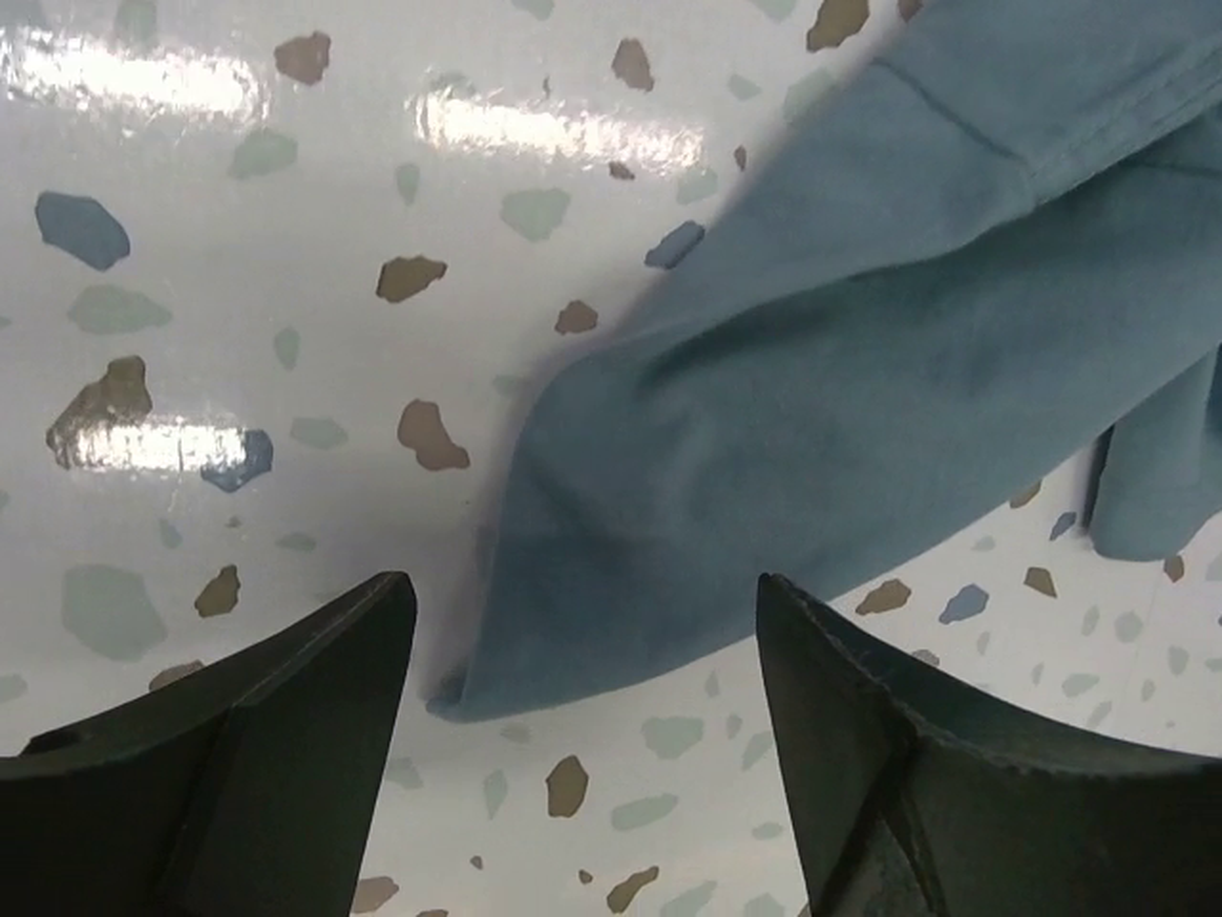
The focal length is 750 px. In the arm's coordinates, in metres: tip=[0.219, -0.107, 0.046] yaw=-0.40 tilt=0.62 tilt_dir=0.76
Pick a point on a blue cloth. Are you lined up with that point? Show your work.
Blue cloth: at (965, 281)
Going straight down, the gripper lands at: (548, 528)
Offset right in the image ≈ 0.100 m
Offset up in the image ≈ 0.059 m
Image right, in the arm's axes = (cos(yaw), sin(yaw)) = (cos(-0.40), sin(-0.40)) = (0.921, -0.389)
Image up, in the arm's axes = (-sin(yaw), cos(yaw)) = (0.389, 0.921)
Move = offset right × image right + offset up × image up = 0.100 × (0.921, -0.389) + 0.059 × (0.389, 0.921) = (0.115, 0.015) m
New position = tip + move = (0.219, -0.107) + (0.115, 0.015) = (0.334, -0.092) m
Length of the move = √(0.115² + 0.015²) = 0.116 m
Lined up (within 0.02 m)? 0.116 ≥ 0.02, so no
